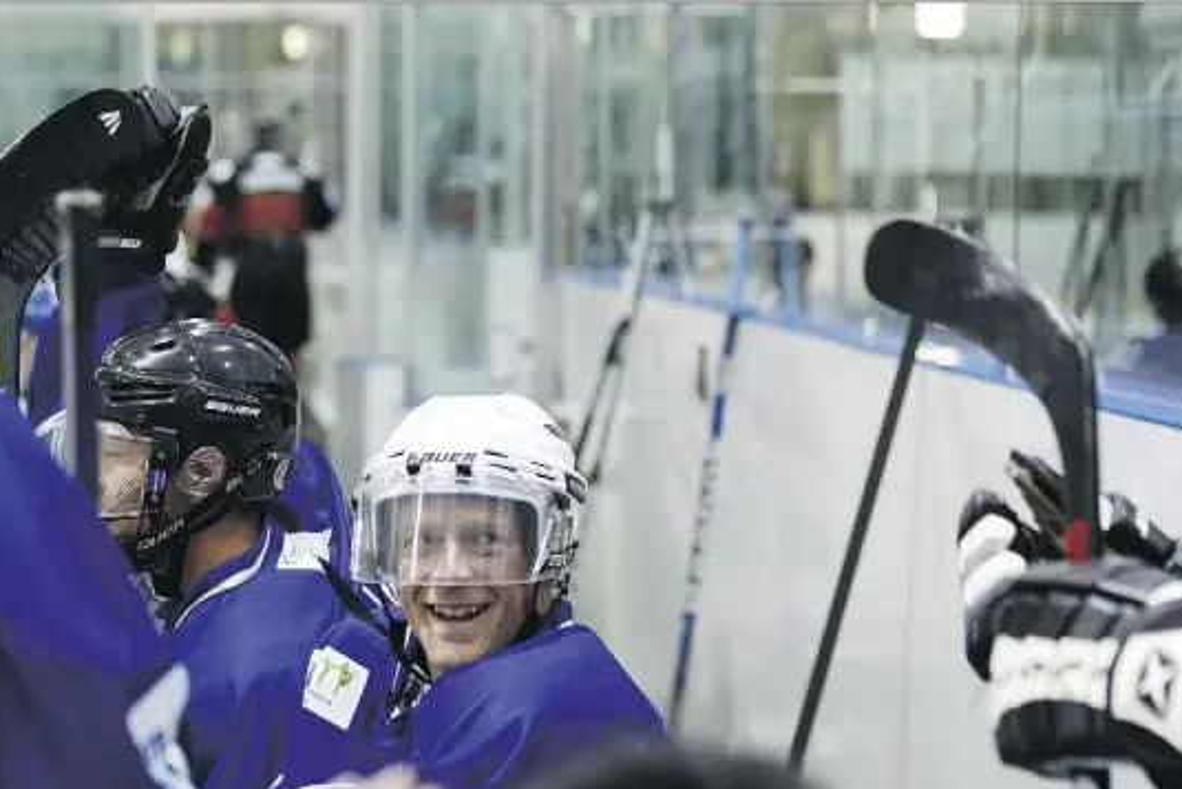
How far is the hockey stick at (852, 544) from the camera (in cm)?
435.1
